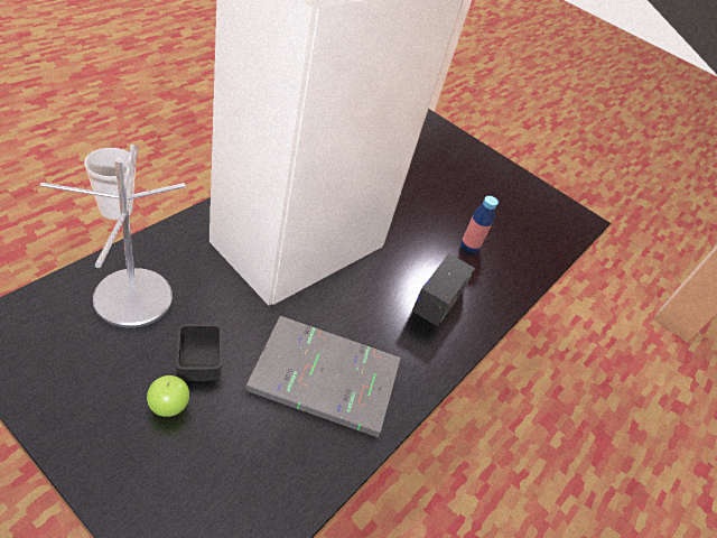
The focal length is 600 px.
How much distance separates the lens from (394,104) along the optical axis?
3.382 ft

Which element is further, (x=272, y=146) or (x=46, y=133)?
(x=46, y=133)

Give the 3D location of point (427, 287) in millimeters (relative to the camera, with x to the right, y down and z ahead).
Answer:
(139, 37, 1209)

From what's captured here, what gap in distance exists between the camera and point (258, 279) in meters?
1.18

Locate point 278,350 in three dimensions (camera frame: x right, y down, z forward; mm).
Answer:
(-148, 150, 1102)

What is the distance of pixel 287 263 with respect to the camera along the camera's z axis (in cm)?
112.9

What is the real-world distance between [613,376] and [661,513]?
0.52 m

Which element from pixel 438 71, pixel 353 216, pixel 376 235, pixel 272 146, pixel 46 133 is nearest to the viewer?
pixel 272 146

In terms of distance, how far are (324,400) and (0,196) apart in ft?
6.09

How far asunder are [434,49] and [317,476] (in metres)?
0.73

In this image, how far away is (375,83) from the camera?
95.4 cm

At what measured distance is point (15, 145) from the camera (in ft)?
8.15

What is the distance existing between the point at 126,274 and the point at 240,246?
224 millimetres

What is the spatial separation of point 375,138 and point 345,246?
0.27m

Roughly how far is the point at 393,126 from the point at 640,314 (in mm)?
1917

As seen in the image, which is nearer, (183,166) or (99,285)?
(99,285)

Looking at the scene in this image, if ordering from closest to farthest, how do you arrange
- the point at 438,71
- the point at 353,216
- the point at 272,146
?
1. the point at 272,146
2. the point at 438,71
3. the point at 353,216

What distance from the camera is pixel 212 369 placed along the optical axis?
40.38 inches

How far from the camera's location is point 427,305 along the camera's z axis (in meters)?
1.22

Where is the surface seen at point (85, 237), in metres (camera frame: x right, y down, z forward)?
(-1.014, -0.119, 2.223)

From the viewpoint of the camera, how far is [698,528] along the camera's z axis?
1.91 m

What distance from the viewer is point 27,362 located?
3.296 feet

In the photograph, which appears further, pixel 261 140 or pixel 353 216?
pixel 353 216
